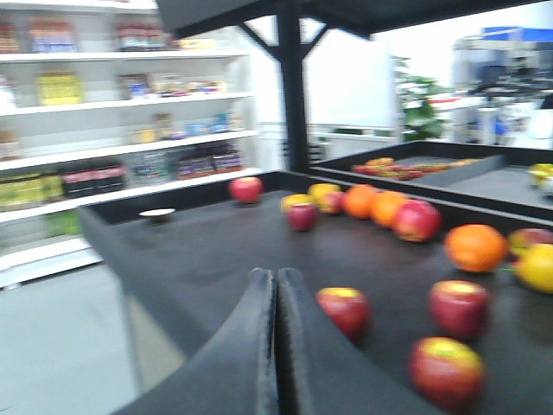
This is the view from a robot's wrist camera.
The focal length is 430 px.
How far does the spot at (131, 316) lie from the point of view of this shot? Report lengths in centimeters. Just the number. 121.2
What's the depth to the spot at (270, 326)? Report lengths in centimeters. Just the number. 9.0
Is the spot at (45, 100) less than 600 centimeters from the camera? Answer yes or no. yes
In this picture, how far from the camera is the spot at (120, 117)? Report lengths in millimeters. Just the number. 3133
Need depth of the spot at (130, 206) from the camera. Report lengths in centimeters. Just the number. 130.2
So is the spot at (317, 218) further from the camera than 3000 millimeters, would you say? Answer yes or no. no
